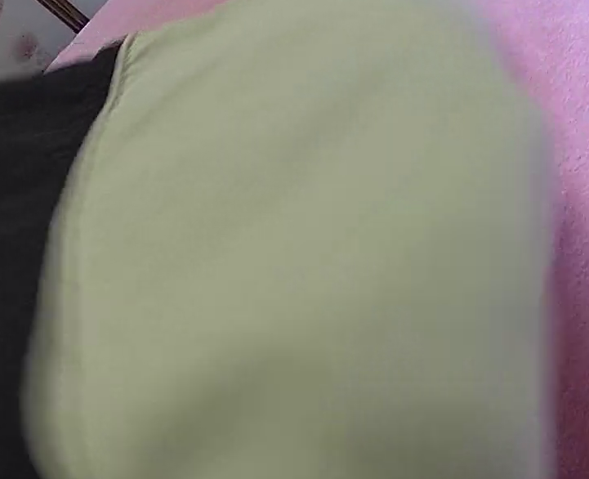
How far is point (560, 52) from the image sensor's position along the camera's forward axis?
0.475 ft

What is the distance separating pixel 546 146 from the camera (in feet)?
0.42

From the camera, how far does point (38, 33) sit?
71.60 inches

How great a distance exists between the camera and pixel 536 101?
14.0 cm

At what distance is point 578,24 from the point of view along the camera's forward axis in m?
0.15

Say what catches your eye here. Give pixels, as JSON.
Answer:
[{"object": "lifted sleeve", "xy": [300, 257]}]

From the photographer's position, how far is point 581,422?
0.09 meters

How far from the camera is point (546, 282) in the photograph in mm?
109
